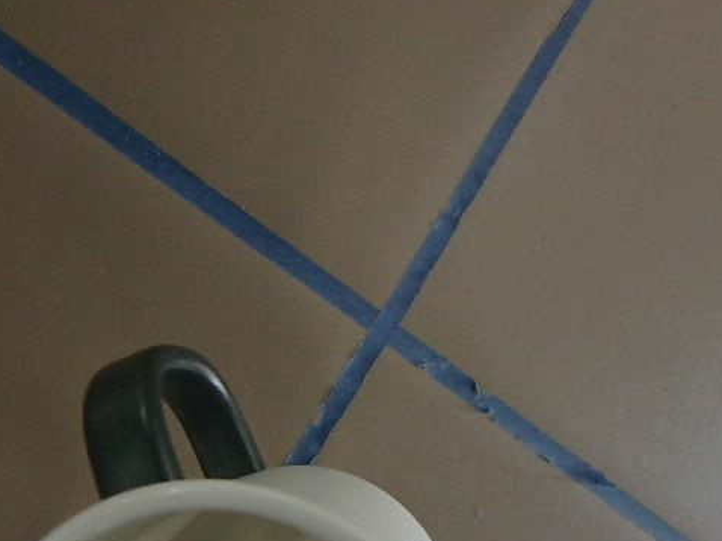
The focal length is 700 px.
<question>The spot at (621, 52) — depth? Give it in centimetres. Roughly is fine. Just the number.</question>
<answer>37</answer>
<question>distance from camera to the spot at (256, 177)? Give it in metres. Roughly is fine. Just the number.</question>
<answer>0.28</answer>
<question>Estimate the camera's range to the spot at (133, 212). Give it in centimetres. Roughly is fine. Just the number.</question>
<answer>26</answer>
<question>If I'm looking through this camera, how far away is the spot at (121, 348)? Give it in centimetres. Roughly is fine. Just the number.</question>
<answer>26</answer>
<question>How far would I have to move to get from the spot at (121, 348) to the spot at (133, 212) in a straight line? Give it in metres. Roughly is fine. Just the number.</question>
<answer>0.05</answer>
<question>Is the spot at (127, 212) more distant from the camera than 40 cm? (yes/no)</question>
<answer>No</answer>
